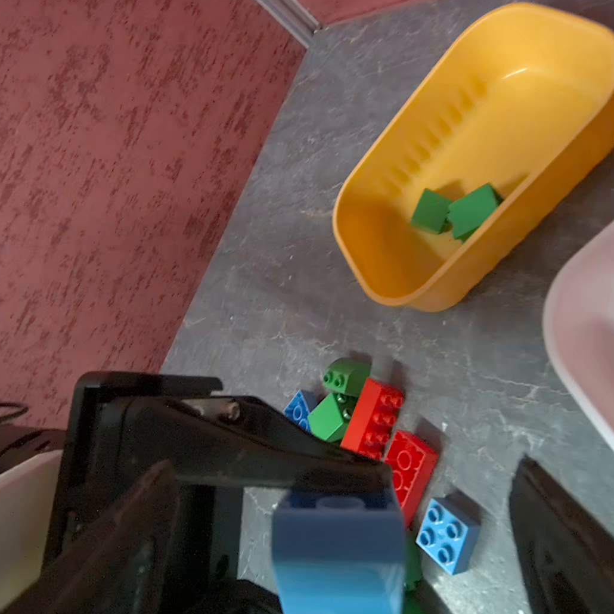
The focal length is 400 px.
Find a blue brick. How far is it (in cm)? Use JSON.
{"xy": [335, 555], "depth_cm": 9.2}
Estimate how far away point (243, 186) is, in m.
0.804
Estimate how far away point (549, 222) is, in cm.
31.9
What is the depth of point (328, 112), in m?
0.620
